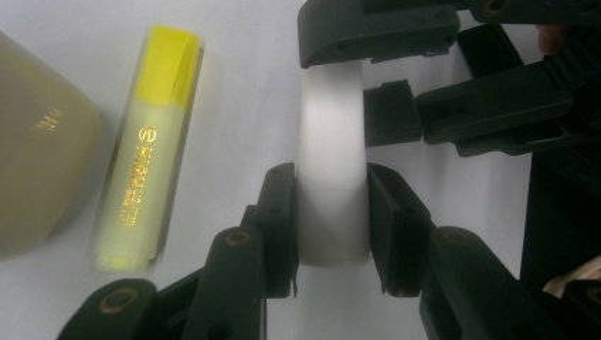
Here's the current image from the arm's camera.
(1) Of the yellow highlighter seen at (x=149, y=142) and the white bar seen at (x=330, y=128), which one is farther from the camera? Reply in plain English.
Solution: Comparing the yellow highlighter seen at (x=149, y=142) and the white bar seen at (x=330, y=128), the more distant object is the yellow highlighter.
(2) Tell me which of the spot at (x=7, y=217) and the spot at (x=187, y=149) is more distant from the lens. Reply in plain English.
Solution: Of the spot at (x=7, y=217) and the spot at (x=187, y=149), the camera is farther from the spot at (x=187, y=149).
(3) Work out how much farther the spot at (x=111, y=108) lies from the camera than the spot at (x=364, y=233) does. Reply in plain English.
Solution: The depth gap between the spot at (x=364, y=233) and the farther spot at (x=111, y=108) is 7.2 cm.
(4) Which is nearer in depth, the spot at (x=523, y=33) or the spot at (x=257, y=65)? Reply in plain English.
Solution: In the comparison between the spot at (x=523, y=33) and the spot at (x=257, y=65), the closer to the camera is the spot at (x=257, y=65).
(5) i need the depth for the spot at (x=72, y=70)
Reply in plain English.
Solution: The distance from the camera to the spot at (x=72, y=70) comes out to 15.6 cm.
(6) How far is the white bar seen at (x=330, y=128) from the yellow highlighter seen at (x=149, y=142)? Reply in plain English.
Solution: Straight-line distance, the white bar seen at (x=330, y=128) to the yellow highlighter seen at (x=149, y=142): 10.0 cm.
